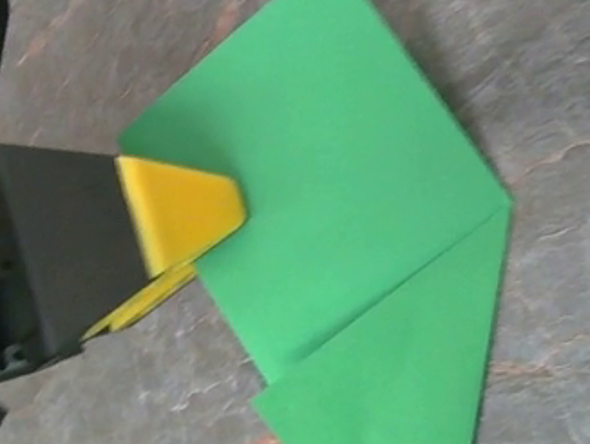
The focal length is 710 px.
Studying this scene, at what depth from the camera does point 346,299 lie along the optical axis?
0.721 feet

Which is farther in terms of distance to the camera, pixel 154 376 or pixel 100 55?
pixel 100 55

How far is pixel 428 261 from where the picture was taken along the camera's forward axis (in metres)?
0.208

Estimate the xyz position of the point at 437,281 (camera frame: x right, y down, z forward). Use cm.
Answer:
(4.2, 1.8, 20.6)

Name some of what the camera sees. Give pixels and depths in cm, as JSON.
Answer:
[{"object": "folded sheet", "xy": [357, 216], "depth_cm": 21.8}]

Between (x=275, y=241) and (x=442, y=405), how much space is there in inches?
2.88

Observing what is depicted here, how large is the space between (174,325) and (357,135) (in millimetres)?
134

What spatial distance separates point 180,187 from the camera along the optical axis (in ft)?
0.693

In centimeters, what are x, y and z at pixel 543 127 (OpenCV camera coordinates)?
(6.9, -2.6, 19.3)

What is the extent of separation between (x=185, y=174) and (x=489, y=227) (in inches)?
3.53

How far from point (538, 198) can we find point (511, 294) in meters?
0.028

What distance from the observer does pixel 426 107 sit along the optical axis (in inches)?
8.32

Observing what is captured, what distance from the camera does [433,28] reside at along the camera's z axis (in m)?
0.223

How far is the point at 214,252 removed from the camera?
0.238 m

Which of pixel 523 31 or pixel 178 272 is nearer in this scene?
pixel 523 31

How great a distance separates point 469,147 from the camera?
0.672ft

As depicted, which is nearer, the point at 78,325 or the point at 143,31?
the point at 78,325

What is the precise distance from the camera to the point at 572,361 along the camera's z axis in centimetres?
18.0
